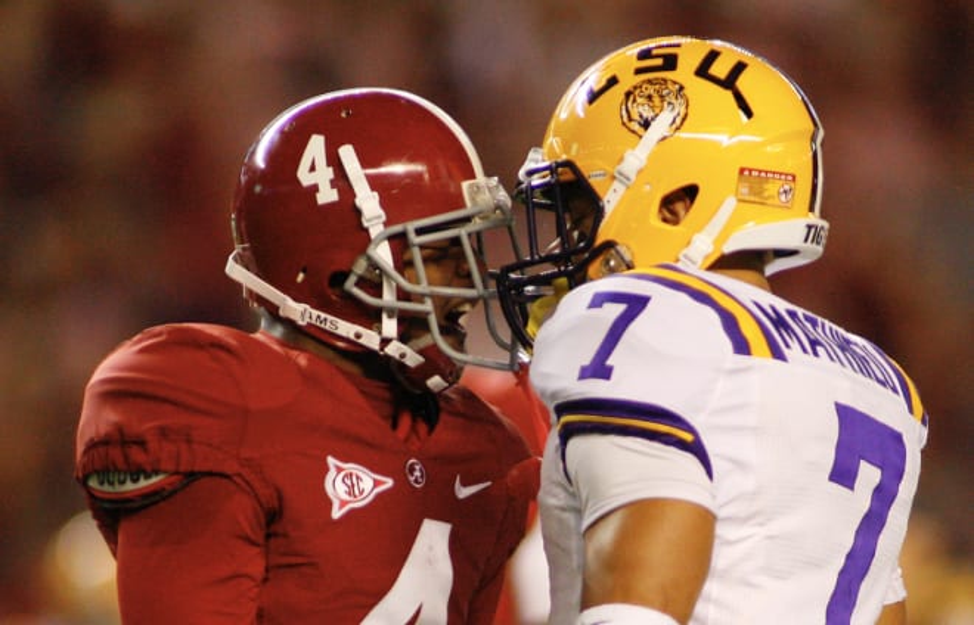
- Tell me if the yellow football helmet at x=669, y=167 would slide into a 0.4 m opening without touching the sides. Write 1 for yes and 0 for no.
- 1
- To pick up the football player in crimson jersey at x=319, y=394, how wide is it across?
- Approx. 0.56 m
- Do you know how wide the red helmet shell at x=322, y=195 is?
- Approx. 0.20 m
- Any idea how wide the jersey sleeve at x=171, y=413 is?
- Approx. 0.22 m
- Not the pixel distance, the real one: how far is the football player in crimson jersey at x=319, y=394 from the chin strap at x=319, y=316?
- Approx. 0.09 m
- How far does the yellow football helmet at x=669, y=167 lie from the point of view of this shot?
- Approx. 1.97 m
